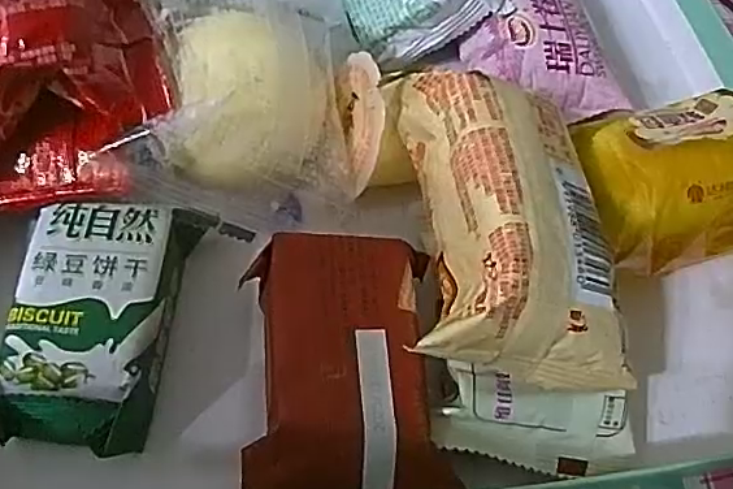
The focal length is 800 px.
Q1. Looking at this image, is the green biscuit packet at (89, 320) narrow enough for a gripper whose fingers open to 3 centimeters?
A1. No.

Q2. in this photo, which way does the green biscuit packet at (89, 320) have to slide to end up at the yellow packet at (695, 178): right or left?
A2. Right.

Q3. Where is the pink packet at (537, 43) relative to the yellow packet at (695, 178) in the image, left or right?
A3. Left.

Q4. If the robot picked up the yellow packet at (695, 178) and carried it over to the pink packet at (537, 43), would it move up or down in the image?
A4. Up.

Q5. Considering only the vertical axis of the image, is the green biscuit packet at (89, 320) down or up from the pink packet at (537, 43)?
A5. Down.

